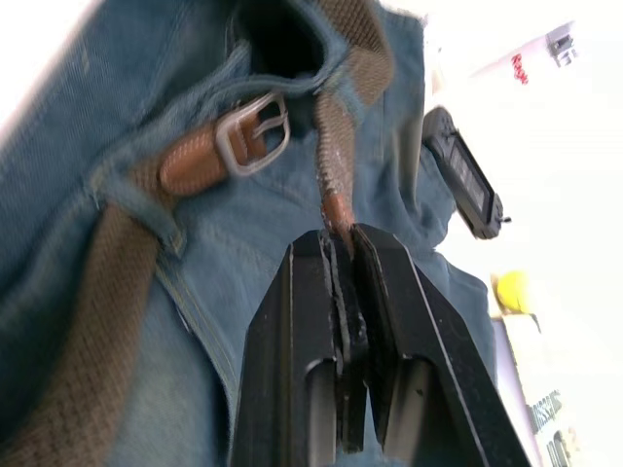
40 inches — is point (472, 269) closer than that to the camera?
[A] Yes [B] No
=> [A] Yes
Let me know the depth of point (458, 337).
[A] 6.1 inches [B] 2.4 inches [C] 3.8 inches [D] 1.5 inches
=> [B] 2.4 inches
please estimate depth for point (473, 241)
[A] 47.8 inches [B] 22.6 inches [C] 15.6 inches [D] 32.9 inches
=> [B] 22.6 inches
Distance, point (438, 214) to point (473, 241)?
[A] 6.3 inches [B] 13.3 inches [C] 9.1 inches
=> [A] 6.3 inches
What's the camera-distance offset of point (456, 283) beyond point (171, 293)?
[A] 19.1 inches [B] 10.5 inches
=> [B] 10.5 inches
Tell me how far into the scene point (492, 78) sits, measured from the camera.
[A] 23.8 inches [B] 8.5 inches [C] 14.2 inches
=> [A] 23.8 inches
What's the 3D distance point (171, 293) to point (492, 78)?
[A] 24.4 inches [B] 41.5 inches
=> [A] 24.4 inches
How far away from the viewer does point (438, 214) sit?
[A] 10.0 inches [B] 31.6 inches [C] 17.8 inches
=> [C] 17.8 inches
